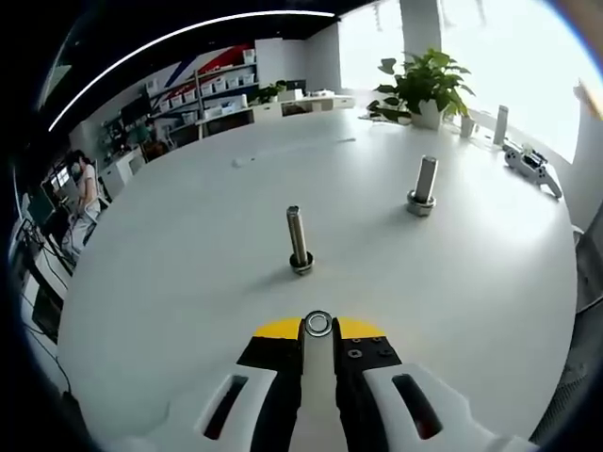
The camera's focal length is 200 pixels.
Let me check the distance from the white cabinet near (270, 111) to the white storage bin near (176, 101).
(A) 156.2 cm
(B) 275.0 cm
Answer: B
